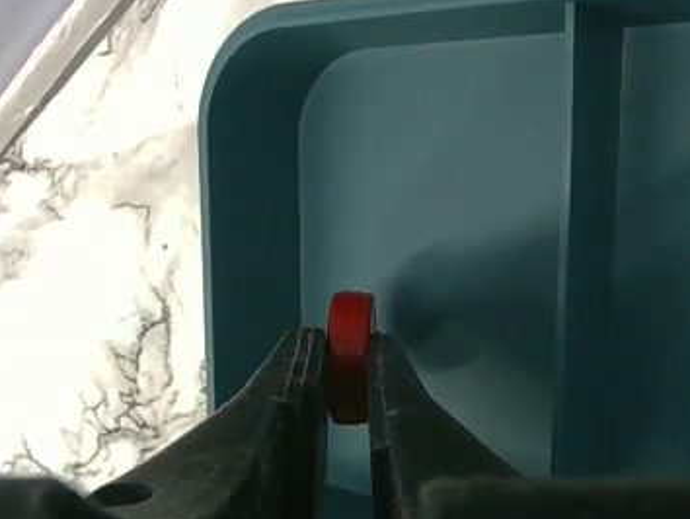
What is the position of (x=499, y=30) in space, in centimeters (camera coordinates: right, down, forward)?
(2.8, -4.2, 13.8)

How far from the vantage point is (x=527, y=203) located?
5.76 inches

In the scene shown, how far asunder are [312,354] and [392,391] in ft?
0.088

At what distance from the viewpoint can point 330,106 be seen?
17.1 centimetres

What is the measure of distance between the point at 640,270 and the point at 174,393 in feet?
0.445

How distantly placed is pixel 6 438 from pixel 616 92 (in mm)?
239

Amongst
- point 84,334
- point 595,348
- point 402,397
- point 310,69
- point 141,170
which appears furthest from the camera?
point 84,334

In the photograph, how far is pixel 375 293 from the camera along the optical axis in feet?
0.557

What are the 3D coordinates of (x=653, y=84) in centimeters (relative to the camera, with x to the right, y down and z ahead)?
(5.3, -3.0, 12.9)

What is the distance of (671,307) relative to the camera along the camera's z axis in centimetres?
13.2

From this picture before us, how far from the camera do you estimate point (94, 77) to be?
22.3 cm

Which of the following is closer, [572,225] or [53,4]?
[572,225]

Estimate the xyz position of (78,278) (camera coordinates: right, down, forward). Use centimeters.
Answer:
(-8.2, 0.6, 23.8)

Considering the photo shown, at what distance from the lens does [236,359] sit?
168mm

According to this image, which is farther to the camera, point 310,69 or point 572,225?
point 310,69

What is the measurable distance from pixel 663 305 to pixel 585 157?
0.106ft

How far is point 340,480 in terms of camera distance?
180mm

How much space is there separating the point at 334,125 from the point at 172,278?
0.071 m

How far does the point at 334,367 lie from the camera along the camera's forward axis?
0.143m

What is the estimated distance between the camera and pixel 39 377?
25.8 centimetres

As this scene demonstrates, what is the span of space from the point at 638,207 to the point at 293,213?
3.06 inches

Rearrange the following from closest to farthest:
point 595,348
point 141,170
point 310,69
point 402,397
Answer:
1. point 402,397
2. point 595,348
3. point 310,69
4. point 141,170

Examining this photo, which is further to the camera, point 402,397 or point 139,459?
point 139,459
